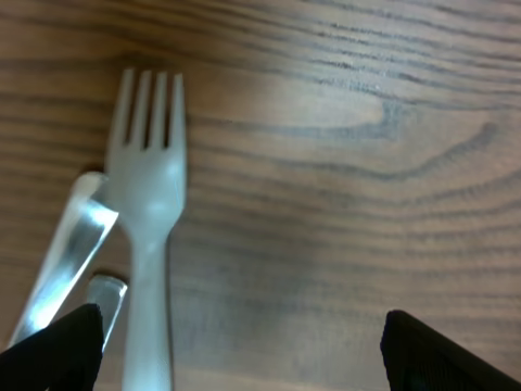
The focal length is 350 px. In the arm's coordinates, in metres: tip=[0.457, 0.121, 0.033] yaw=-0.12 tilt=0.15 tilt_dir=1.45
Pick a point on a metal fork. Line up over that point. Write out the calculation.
Metal fork: pixel (145, 161)
Where the gripper would land: (241, 254)
Error right in the picture ≈ -0.033 m
Error up in the picture ≈ 0.036 m
Picture right, in the arm's axes = (cos(yaw), sin(yaw)) = (cos(-0.12), sin(-0.12)) = (0.993, -0.120)
Picture up, in the arm's axes = (-sin(yaw), cos(yaw)) = (0.120, 0.993)
Move = error right * picture right + error up * picture up = -0.033 * (0.993, -0.120) + 0.036 * (0.120, 0.993) = (-0.028, 0.040) m
New position = tip + move = (0.457, 0.121) + (-0.028, 0.040) = (0.429, 0.161) m
Length of the move = sqrt((-0.028)^2 + 0.040^2) = 0.049 m
Lined up before the move (within 0.02 m)? 0.049 >= 0.02, so no
